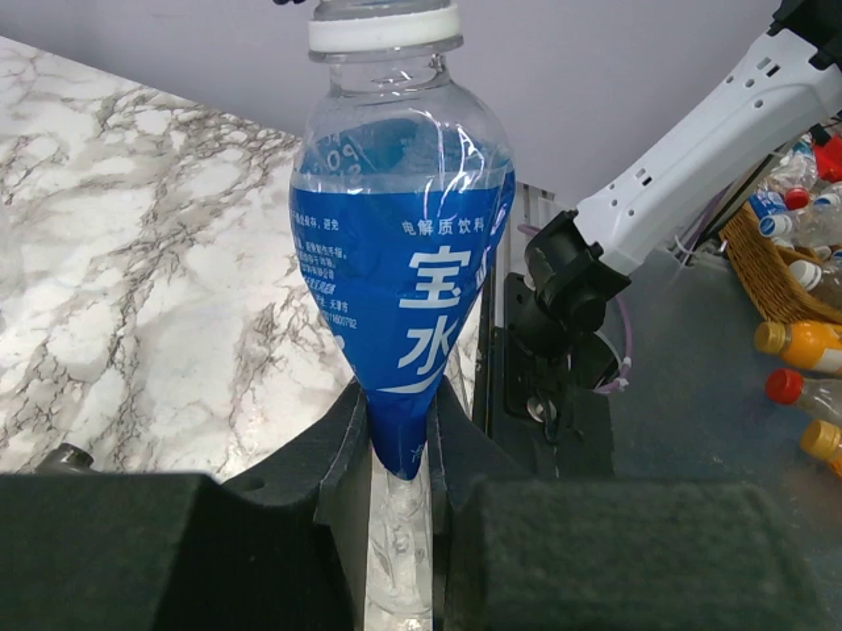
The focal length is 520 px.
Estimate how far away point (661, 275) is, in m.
0.722
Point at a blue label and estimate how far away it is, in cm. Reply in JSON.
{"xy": [396, 263], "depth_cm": 10.4}
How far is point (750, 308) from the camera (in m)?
0.733
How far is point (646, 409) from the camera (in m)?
0.543
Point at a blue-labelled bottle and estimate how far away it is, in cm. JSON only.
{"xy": [401, 196], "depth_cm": 10.0}
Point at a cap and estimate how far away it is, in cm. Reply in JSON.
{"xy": [784, 384], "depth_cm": 60.1}
